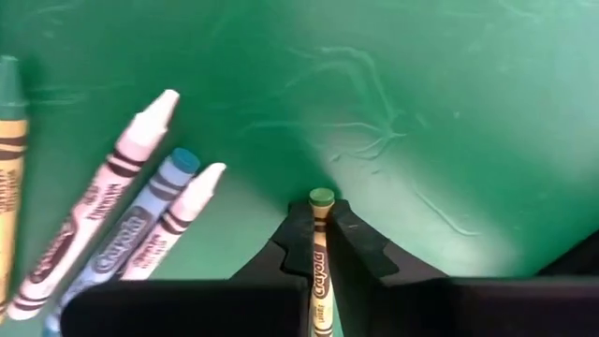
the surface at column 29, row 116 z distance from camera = 77mm.
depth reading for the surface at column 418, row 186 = 114mm.
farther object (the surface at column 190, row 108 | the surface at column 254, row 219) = The surface at column 254, row 219.
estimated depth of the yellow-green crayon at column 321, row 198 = 102mm.
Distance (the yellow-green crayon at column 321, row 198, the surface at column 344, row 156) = 16mm.
